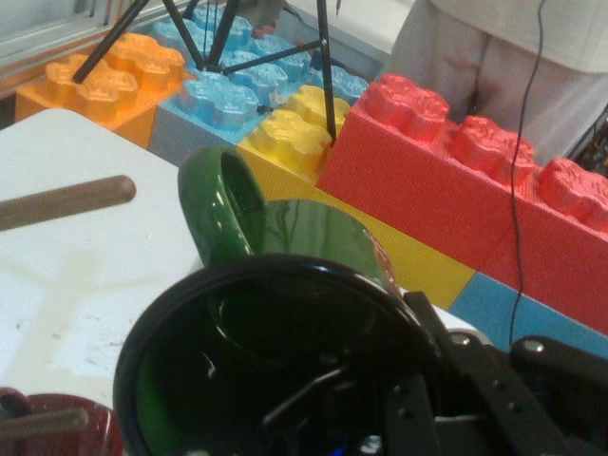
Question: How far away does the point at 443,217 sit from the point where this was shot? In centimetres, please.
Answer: 89.6 cm

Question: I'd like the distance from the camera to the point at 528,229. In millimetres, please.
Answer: 866 mm

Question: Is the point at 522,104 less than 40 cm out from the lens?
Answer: no

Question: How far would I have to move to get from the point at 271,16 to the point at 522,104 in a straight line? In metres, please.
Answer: 0.929 m

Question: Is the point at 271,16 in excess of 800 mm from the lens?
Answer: yes

